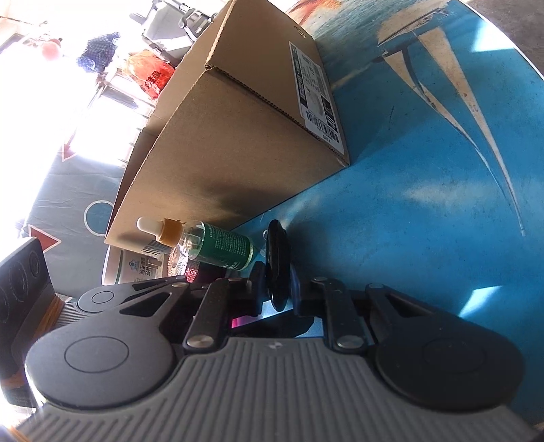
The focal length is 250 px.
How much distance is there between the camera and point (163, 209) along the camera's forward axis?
222 millimetres

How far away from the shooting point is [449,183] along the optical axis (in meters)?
0.117

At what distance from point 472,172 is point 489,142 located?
0.85 inches

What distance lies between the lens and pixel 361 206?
0.159 meters

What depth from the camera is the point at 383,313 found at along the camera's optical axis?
67 mm

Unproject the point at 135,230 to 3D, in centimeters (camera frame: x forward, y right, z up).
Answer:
(26.5, -16.6, -2.7)

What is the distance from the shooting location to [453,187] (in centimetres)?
11.4

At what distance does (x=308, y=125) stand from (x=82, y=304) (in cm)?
20.0

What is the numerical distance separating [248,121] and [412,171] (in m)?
0.101

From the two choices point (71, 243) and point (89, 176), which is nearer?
point (71, 243)

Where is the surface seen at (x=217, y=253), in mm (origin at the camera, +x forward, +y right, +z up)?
(206, -49, -39)

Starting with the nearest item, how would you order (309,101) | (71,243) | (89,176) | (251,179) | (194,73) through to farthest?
(309,101), (251,179), (194,73), (71,243), (89,176)

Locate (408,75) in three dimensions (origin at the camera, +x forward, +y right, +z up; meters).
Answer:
(0.156, 0.101, 0.100)

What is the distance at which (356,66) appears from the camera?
0.670ft

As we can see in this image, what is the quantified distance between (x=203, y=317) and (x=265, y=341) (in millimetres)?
22

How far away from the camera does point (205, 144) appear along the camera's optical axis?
0.150 metres

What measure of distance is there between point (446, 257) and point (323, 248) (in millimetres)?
85

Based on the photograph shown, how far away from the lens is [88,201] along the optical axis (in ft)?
3.962

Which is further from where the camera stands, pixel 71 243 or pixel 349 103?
pixel 71 243

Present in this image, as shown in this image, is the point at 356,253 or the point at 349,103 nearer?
the point at 356,253

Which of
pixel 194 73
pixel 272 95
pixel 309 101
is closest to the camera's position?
pixel 272 95

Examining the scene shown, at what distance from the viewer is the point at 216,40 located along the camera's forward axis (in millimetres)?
118

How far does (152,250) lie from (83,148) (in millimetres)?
1538
